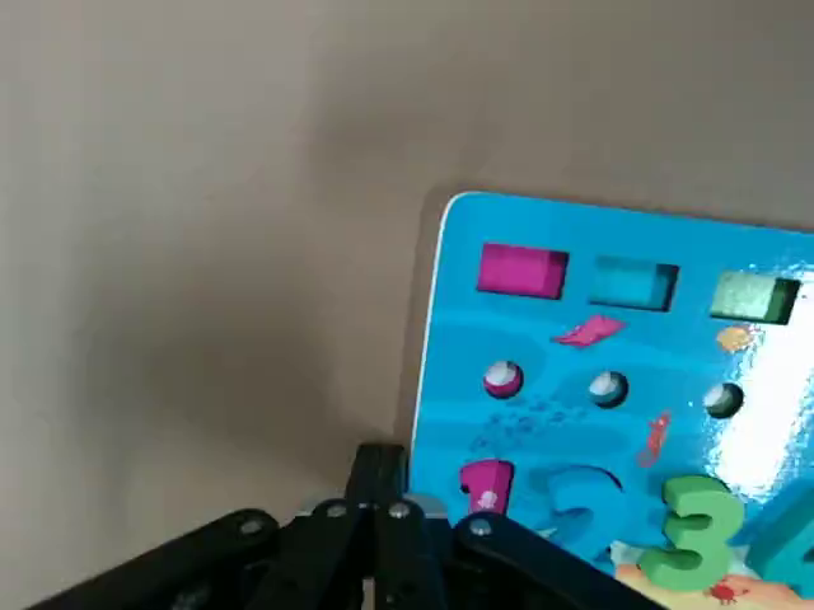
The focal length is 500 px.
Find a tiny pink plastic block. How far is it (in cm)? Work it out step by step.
Location: (513, 270)
Edges: (481, 266), (564, 276)
Size in pixels = sqrt((564 - 481)^2 + (276 - 266)^2) = 84 px
Physical size ≈ 2.4 cm
Depth = focal length * physical size / size in pixels = 500 * 2.4 / 84 = 14.3 cm
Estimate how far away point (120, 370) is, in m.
0.15
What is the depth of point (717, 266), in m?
0.14
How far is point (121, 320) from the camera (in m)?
0.14
